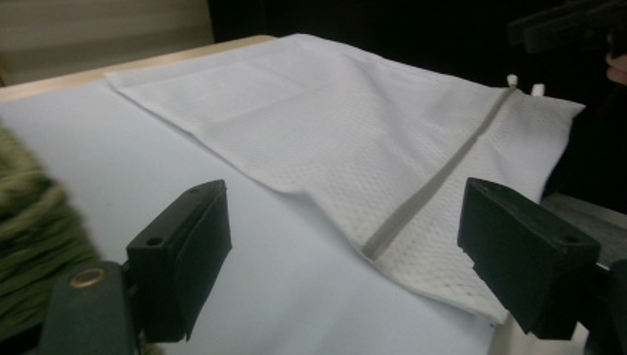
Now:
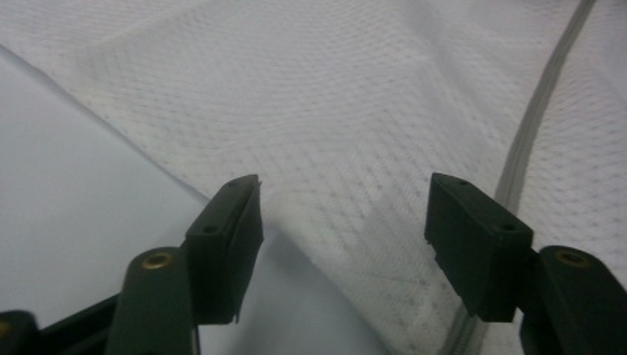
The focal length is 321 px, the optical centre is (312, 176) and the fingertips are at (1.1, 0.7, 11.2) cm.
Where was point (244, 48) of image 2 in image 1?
[290, 127]
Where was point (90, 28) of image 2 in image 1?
[210, 115]
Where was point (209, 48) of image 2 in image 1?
[270, 127]
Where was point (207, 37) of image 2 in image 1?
[269, 122]
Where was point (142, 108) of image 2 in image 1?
[237, 151]
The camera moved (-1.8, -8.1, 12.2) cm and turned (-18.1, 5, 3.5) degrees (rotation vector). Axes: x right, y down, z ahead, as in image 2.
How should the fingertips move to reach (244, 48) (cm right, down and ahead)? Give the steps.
Same point in image 1: (290, 127)
Lens distortion: small
Corrected for the turn = (290, 127) rotated by (18.1, -5, -3.5) degrees = (251, 15)
Parallax in y = 15 − 48 = -33 px
Pixels from centre = 15 − 176 = -161 px
Depth = (focal length × move down − pixels from centre × move ahead) / parallax = (321 × (-8.1) − (-161) × 12.2) / (-33) = (-2600.1 − (-1964.2)) / (-33) = -635.9 / (-33) = 19.3 cm
Right of the camera = (x − centre x) × depth / focal length = (244 − 312) × 19.3 / 321 = -4.1 cm
Down from the camera = (y − centre y) × depth / focal length = (48 − 176) × 19.3 / 321 = -7.7 cm
Offset = (right, down, depth) − fingertips = (-4.1, -7.7, 19.3) − (1.1, 0.7, 11.2) = (-5.2, -8.4, 8.1) cm
Would closing now pinch that exact spot? no
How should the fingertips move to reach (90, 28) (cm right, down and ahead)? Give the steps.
Same point in image 1: (210, 115)
Lens distortion: small
Corrected for the turn = (210, 115) rotated by (18.1, -5, -3.5) degrees = (156, 3)
Parallax in x = 156 − 90 = 66 px
Pixels from centre = 156 − 312 = -156 px
Depth = (focal length × move right − pixels from centre × move ahead) / parallax = (321 × (-1.8) − (-156) × 12.2) / 66 = (-577.8 − (-1903.2)) / 66 = 1325.4 / 66 = 20.1 cm
Right of the camera = (x − centre x) × depth / focal length = (90 − 312) × 20.1 / 321 = -13.9 cm
Down from the camera = (y − centre y) × depth / focal length = (28 − 176) × 20.1 / 321 = -9.3 cm
Offset = (right, down, depth) − fingertips = (-13.9, -9.3, 20.1) − (1.1, 0.7, 11.2) = (-15.0, -10.0, 8.9) cm
Would closing now pinch that exact spot? no
